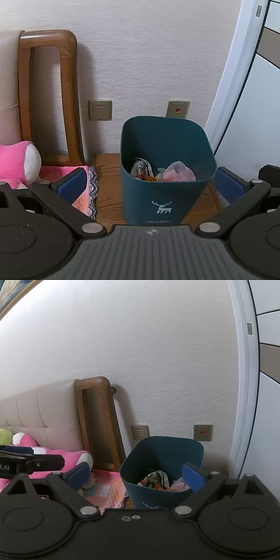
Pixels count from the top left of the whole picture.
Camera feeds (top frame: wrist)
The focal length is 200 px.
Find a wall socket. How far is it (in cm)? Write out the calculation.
Pixel: (100, 110)
Endpoints: (88, 110), (112, 110)
Size in pixels = 112 - 88 = 24 px
Physical size ≈ 8.1 cm
Distance from the camera = focal length × physical size / size in pixels = 200 × 8.1 / 24 = 67.5 cm
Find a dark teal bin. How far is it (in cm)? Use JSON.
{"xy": [167, 200], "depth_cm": 41.0}
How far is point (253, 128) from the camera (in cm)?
59.2
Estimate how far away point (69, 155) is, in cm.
61.8
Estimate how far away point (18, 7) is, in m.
0.374
